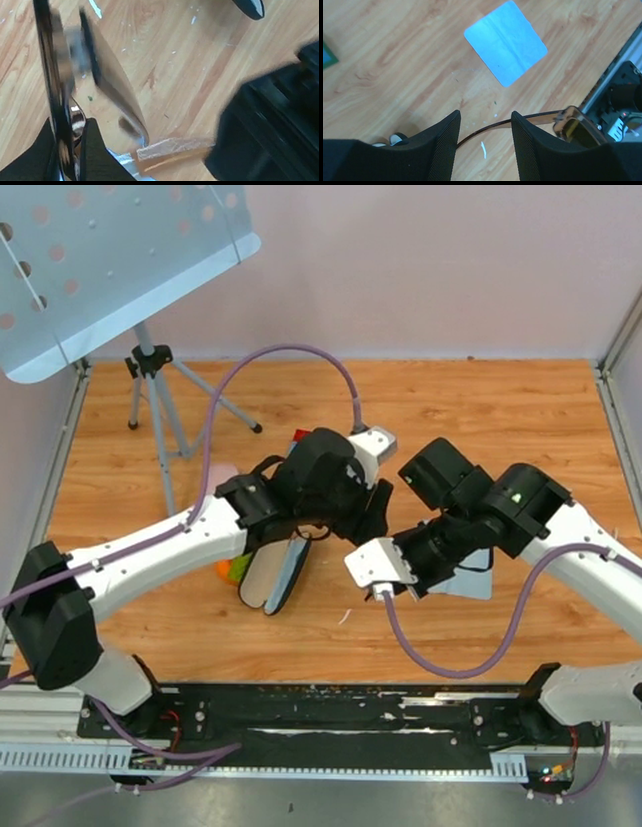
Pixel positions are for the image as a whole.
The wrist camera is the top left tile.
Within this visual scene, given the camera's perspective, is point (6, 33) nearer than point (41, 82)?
Yes

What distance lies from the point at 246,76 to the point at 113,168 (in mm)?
351

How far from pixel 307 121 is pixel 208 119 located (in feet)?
0.934

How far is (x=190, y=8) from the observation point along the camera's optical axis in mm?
376

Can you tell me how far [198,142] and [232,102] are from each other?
0.282m

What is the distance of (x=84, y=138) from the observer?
0.118 meters

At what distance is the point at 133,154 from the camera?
39.9cm

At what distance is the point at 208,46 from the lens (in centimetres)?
39.7

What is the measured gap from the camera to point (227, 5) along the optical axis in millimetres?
391

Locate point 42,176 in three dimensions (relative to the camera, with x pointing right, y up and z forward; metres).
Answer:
(-0.028, -0.021, 0.083)

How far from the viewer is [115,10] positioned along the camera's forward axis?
346 millimetres

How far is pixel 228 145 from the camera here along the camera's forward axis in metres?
0.182

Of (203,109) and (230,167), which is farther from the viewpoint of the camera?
(203,109)

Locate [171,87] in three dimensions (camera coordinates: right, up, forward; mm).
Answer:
(11, 3, 393)

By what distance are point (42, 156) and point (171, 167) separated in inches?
13.16

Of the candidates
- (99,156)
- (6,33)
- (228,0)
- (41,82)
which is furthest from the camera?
(228,0)

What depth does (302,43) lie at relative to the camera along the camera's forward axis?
1.442 feet
